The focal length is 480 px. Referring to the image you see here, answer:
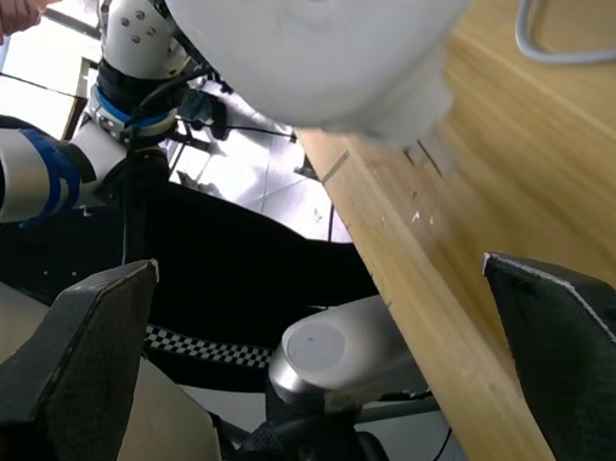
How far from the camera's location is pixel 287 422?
41.7cm

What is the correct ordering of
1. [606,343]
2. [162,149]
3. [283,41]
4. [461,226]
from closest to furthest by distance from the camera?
1. [606,343]
2. [283,41]
3. [461,226]
4. [162,149]

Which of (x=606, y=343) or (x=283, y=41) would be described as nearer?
(x=606, y=343)

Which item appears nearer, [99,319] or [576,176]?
[99,319]

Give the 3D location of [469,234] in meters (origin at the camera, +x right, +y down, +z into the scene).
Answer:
(0.106, 0.003, 0.313)

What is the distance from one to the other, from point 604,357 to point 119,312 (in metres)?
0.08

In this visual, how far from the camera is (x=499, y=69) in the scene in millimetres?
337

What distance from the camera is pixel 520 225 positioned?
11.31 inches

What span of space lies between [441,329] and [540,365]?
23.6 cm

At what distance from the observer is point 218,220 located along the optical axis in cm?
80.5

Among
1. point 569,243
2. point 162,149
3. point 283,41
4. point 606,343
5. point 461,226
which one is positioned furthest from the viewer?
point 162,149

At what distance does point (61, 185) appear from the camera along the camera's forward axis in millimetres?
336

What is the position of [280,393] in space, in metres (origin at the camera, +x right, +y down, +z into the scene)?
(-0.026, 0.151, 0.434)

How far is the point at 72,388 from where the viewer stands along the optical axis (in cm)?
6.3

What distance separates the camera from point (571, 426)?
0.255 ft

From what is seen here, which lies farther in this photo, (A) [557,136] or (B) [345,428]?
(B) [345,428]

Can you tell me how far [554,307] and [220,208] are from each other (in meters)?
0.76

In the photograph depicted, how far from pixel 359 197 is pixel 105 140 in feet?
0.73

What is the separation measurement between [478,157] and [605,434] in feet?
0.92

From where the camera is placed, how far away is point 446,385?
302mm

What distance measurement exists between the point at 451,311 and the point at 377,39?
0.25 m

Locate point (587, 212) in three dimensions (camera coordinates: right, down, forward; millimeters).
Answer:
(151, -10, 259)

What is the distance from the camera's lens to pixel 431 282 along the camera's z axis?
0.33 m
